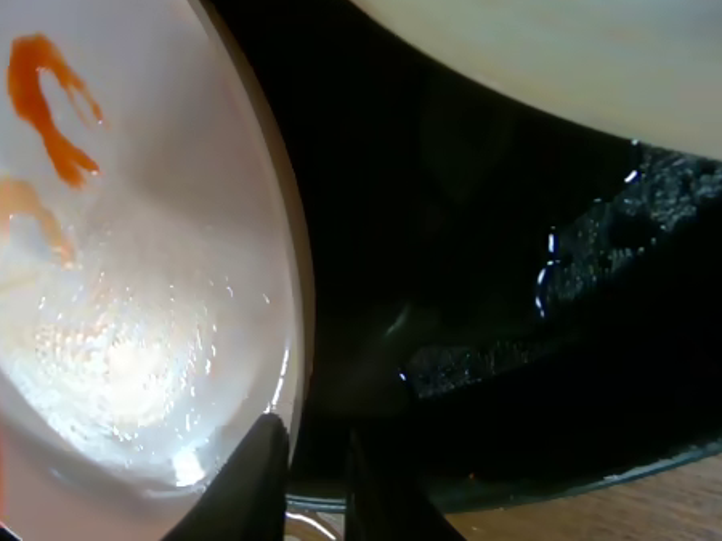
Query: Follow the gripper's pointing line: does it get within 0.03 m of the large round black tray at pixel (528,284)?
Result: no
